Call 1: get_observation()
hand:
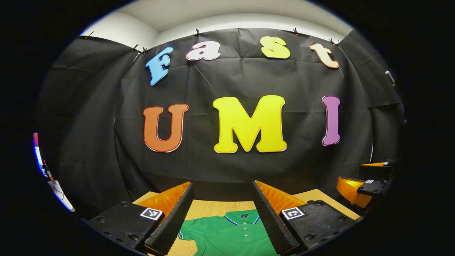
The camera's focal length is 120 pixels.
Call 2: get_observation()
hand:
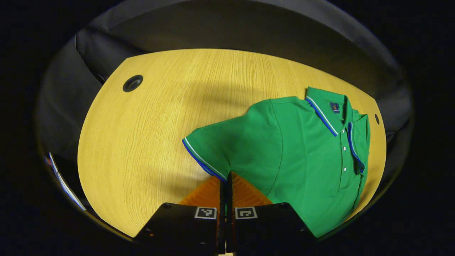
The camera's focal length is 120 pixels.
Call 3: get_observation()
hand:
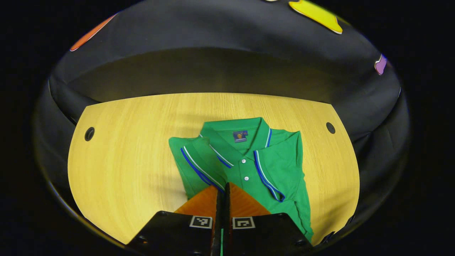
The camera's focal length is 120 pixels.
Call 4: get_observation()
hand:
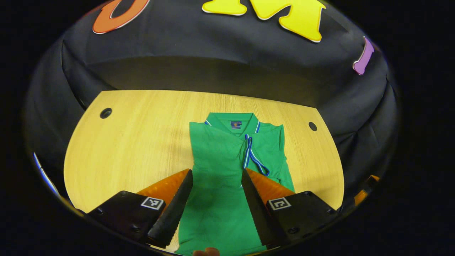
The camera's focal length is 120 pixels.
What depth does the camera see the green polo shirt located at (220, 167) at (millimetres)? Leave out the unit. 239
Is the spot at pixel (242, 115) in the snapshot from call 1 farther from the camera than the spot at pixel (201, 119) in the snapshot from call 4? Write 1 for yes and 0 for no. 1
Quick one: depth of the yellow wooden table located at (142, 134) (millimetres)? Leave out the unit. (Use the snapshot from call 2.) 142
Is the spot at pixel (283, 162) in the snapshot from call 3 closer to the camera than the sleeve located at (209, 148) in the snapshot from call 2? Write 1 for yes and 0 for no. 0
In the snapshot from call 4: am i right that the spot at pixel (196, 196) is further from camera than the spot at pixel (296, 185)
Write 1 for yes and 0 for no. 0
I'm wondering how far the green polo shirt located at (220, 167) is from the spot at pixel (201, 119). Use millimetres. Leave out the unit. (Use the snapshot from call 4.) 154
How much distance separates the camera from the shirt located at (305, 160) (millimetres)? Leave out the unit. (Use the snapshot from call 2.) 146
